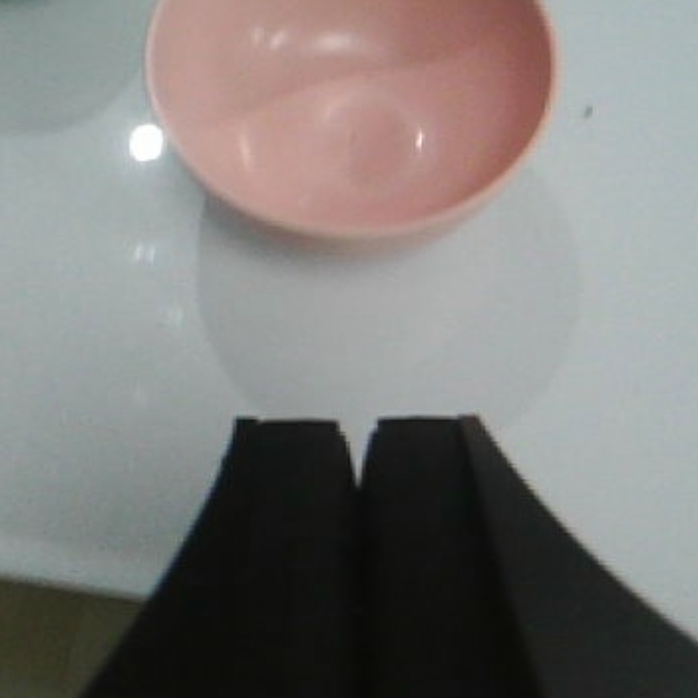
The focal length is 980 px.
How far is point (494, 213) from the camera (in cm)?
36.1
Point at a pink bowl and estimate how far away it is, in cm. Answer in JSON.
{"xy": [352, 60], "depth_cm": 37.7}
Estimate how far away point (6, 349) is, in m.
0.330
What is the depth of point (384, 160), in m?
0.360
